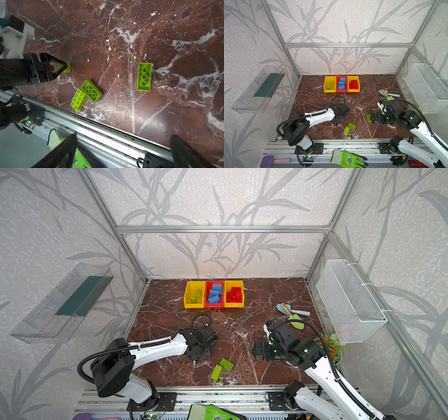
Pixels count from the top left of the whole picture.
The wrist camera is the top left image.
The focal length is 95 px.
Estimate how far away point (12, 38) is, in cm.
21.0
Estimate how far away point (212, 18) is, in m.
0.21
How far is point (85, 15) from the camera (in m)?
0.31
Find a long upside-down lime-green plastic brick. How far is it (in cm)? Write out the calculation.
Pixel: (144, 77)
Edges: (143, 90), (145, 63)
Size in pixels = √((145 - 143)² + (90 - 63)²) = 27 px
True size ≈ 6.5 cm
Depth = focal length · true size / size in pixels = 95 · 6.5 / 27 = 22.9 cm
